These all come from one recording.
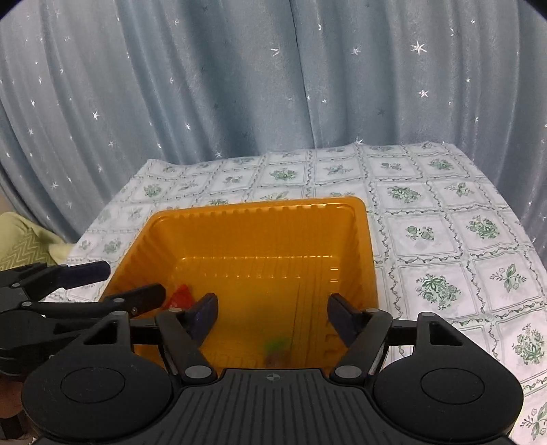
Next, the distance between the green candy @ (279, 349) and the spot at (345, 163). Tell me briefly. roughly 35.1 centimetres
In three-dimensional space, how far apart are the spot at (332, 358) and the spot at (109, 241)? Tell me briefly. Roughly 43.9 centimetres.
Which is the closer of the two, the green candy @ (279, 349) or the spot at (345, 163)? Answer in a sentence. Pretty sure it's the green candy @ (279, 349).
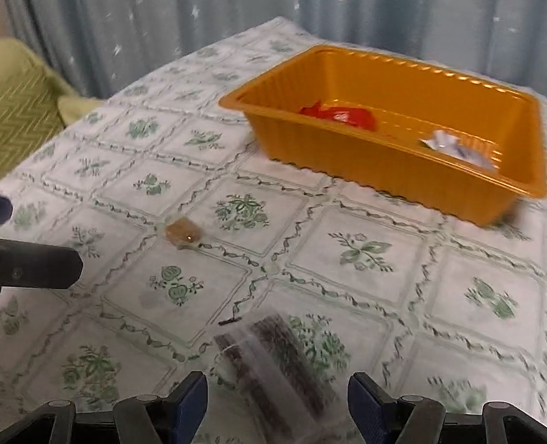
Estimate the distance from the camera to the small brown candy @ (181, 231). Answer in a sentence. That's 29.4 centimetres.
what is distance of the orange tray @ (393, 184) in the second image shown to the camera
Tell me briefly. About 31.4 centimetres.
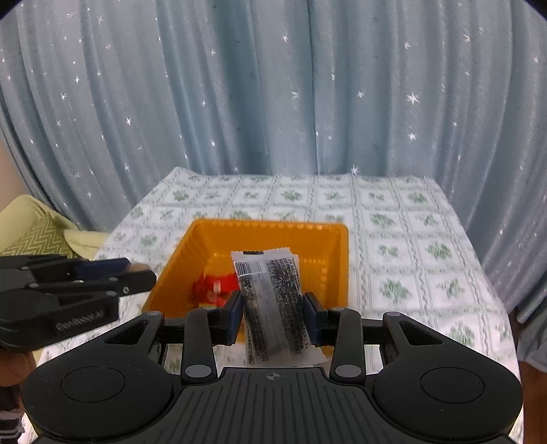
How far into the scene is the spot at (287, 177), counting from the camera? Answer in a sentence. The depth is 66.6 centimetres.
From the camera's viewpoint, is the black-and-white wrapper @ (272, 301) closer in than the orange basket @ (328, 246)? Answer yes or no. Yes
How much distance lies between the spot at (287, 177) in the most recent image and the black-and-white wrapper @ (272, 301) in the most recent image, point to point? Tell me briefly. Best guess: 56.4 centimetres.
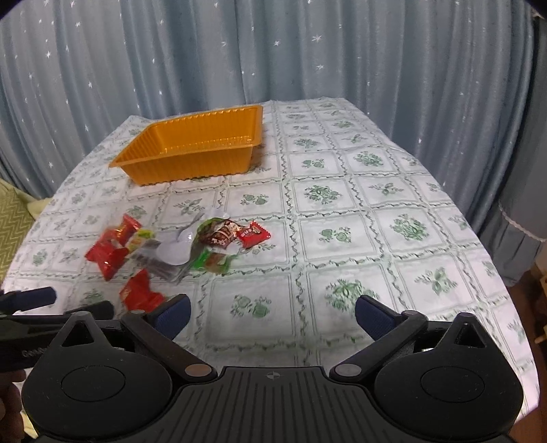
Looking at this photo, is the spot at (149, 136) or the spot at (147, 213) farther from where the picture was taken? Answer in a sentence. That would be the spot at (149, 136).
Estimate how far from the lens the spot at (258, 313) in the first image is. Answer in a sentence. I'd estimate 26.1 centimetres.
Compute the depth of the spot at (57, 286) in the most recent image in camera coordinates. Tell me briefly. Roughly 27.4 centimetres.
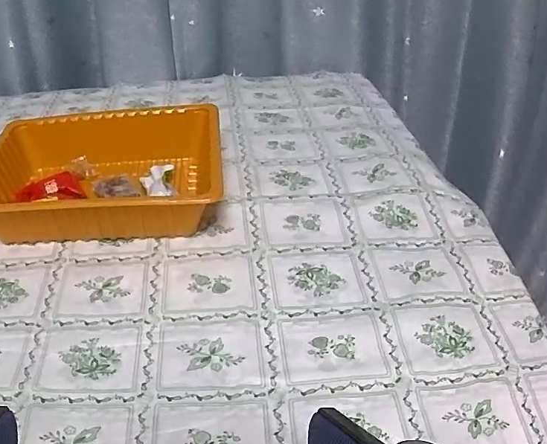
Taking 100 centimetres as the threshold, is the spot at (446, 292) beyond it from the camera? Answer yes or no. No
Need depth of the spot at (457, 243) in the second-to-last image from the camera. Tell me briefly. About 26.9 centimetres from the camera.
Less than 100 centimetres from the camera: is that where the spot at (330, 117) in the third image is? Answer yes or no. Yes
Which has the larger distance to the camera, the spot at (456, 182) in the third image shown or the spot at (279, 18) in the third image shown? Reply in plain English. The spot at (456, 182) in the third image shown, I'd say.
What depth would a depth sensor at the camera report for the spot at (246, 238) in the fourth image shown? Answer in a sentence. I'd say 29.6 centimetres.
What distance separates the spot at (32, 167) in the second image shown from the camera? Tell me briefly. Maybe 41.8 centimetres.
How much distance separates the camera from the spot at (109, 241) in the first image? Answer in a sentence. It's roughly 42.4 centimetres from the lens.
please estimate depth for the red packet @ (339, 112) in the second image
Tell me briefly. 39.0 centimetres, roughly.
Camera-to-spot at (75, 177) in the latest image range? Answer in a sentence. The spot at (75, 177) in the latest image sits about 63.2 centimetres away.
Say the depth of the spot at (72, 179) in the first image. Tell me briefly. Close to 73.5 centimetres.
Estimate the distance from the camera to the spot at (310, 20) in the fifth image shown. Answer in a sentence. It's about 94.5 centimetres away.
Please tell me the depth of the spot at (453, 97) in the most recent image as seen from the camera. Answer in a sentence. The depth is 110.9 centimetres.
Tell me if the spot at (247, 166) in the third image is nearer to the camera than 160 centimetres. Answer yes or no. Yes
